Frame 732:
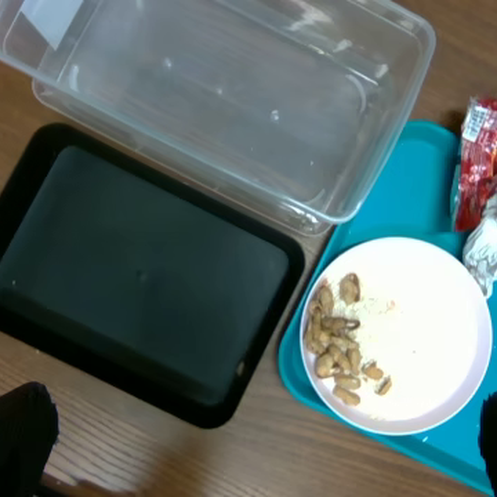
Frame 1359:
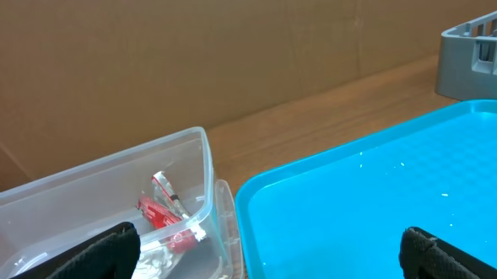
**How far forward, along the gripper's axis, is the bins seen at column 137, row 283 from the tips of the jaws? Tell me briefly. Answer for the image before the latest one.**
About 300 mm, forward only.

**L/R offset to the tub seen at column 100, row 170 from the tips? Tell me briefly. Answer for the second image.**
Approximately 222 mm left.

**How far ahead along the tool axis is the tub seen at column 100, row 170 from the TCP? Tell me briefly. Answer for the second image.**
231 mm forward.

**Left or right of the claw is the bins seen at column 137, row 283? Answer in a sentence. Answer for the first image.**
I'd say left.

